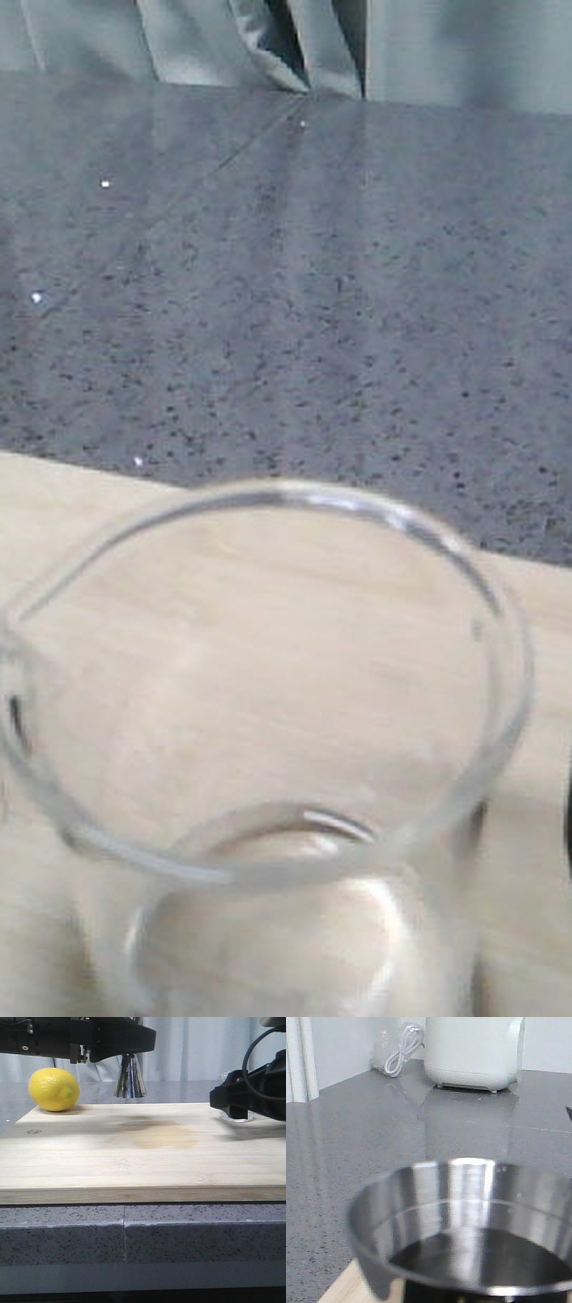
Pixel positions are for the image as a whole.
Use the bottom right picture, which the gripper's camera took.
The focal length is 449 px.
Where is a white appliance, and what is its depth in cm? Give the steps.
Position in the image: (475, 1051)
Edge pixels: (425, 1053), (518, 1053)
Size in the image = 518 - 425 = 93 px
True size ≈ 19.7 cm
Distance from the camera = focal length · true size / size in the image = 449 · 19.7 / 93 = 95.1 cm
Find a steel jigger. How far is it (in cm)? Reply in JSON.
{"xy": [489, 1288], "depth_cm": 5.7}
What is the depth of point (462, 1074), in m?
0.94
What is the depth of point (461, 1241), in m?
0.10
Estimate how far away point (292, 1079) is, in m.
0.79
